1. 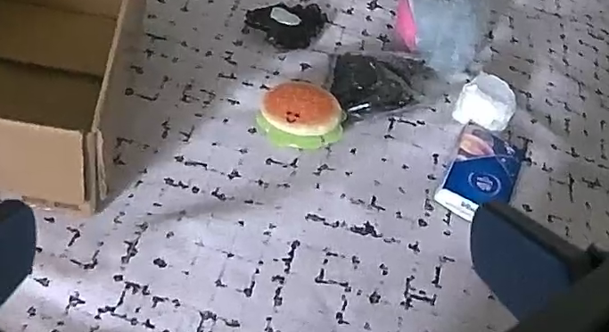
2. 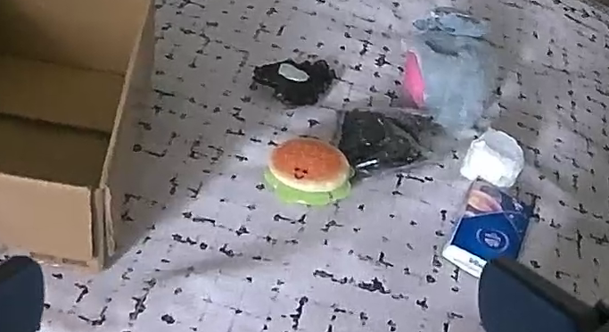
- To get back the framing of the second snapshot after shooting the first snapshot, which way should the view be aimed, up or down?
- Up
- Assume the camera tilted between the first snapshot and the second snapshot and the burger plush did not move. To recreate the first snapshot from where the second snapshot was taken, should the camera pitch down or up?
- Down
